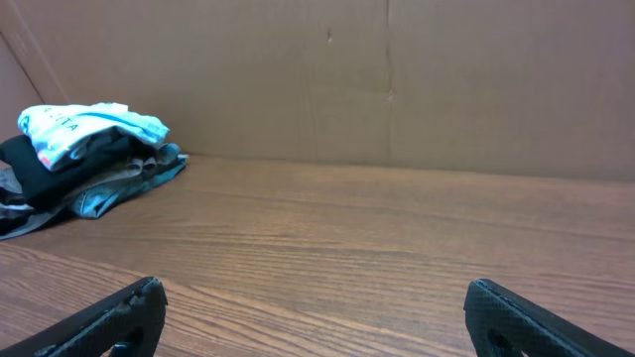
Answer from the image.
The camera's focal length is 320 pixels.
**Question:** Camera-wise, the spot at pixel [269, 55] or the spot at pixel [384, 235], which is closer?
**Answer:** the spot at pixel [384, 235]

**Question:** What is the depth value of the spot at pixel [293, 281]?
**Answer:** 36.6 cm

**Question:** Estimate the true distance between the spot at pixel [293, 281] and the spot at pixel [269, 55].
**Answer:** 43.2 cm

